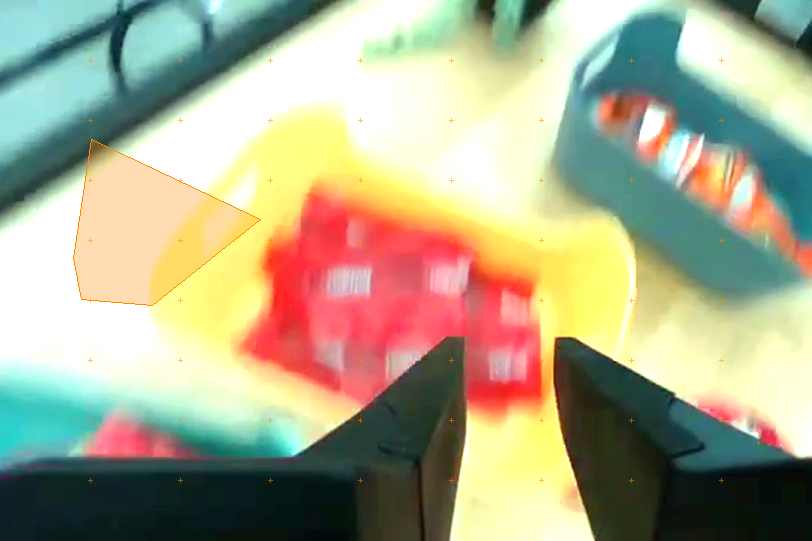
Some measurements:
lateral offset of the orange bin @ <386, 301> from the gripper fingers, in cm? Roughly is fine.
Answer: 6 to the left
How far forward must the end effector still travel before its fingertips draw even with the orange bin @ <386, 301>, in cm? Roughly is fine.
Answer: 16
